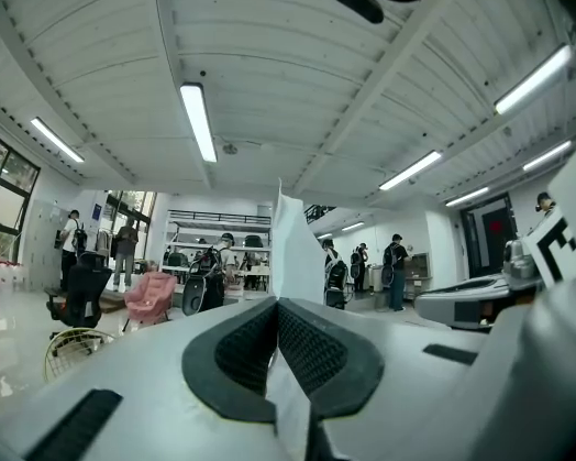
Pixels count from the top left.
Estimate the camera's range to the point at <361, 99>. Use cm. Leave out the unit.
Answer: 141.0
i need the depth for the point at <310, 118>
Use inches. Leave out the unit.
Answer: 71.5
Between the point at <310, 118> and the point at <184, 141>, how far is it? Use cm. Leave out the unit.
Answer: 189.5
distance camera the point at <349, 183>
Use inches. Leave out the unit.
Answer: 138.1
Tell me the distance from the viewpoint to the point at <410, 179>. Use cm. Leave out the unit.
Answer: 260.9
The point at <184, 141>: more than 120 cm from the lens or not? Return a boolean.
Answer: True
